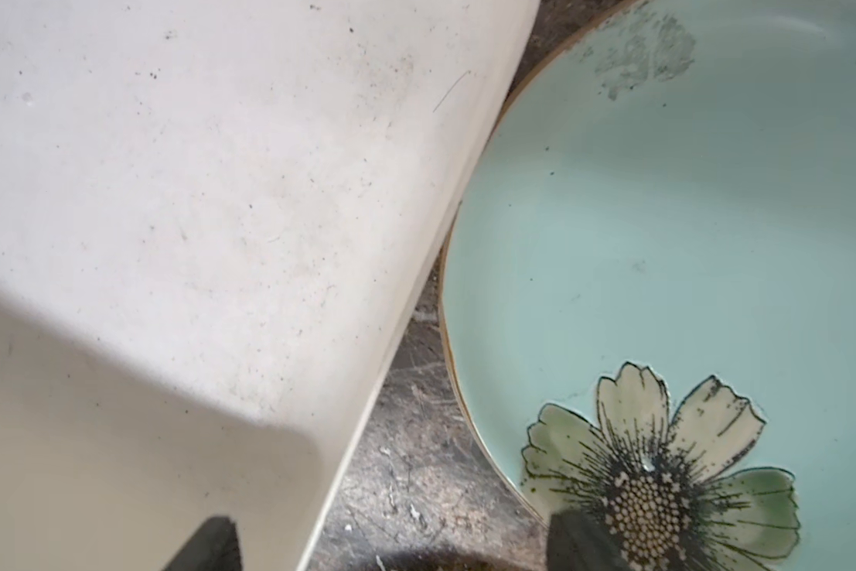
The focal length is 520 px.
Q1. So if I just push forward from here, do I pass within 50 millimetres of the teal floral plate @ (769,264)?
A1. No.

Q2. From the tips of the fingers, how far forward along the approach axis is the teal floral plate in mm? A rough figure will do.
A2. 98

